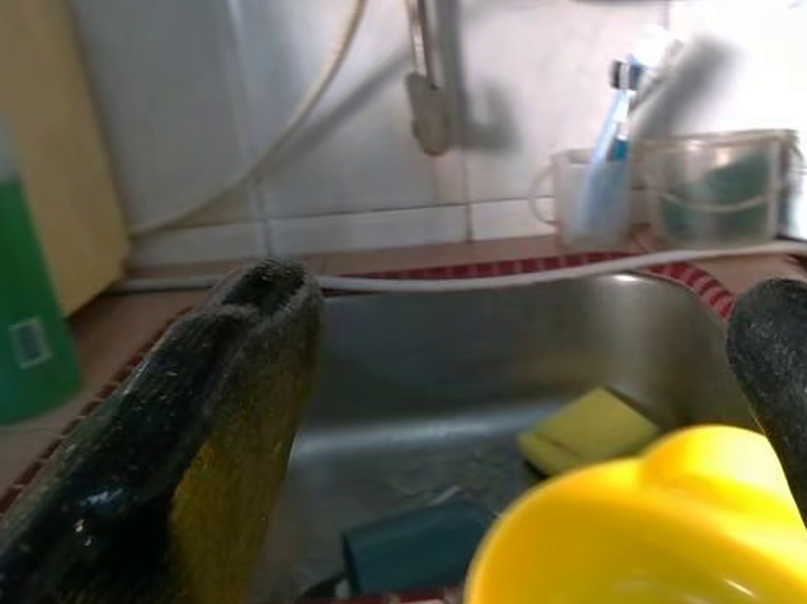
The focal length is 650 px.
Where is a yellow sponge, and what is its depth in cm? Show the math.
Position in the image: (593, 429)
Edge pixels: (531, 463), (635, 411)
Size in the image = sqrt((635 - 531)**2 + (463 - 411)**2) = 116 px
Physical size ~ 10.0 cm
Distance from the camera = focal length * physical size / size in the image = 650 * 10.0 / 116 = 56.0 cm
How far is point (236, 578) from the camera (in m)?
0.07
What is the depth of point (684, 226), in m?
0.53
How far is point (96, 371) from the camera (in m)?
0.42
